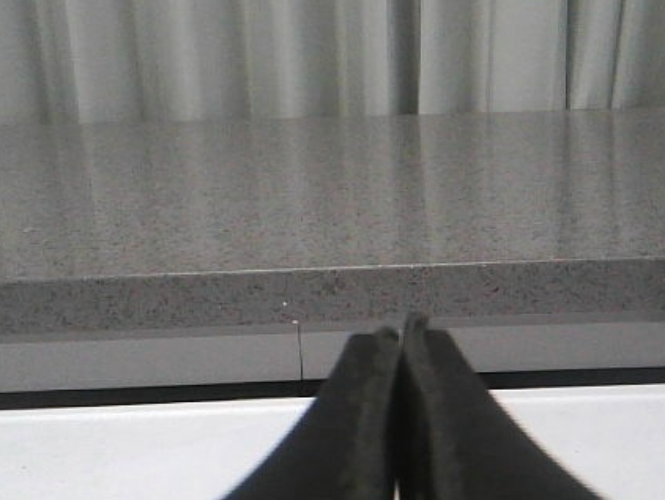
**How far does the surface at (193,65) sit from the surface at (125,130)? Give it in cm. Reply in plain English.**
Straight line: 13 centimetres.

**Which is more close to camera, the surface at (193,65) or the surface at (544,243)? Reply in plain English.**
The surface at (544,243) is nearer.

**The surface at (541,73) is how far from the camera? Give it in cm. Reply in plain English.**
About 108 centimetres from the camera.

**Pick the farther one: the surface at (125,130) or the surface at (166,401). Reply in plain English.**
Looks like the surface at (125,130).

